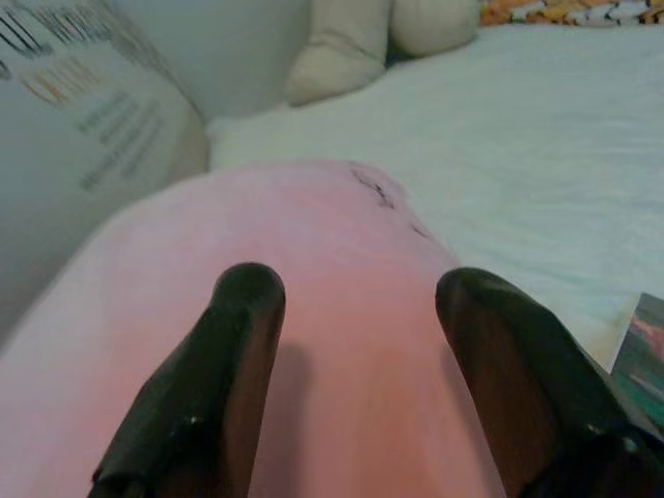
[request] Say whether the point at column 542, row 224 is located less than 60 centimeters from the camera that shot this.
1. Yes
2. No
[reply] 1
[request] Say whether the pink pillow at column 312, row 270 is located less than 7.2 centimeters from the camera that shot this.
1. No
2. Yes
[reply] 1
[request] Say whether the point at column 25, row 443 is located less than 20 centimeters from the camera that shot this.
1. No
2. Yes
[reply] 2
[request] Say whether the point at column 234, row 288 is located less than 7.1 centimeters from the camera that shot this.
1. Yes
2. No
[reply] 2
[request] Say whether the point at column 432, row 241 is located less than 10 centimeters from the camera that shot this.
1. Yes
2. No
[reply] 2
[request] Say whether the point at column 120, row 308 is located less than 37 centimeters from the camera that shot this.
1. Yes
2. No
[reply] 1
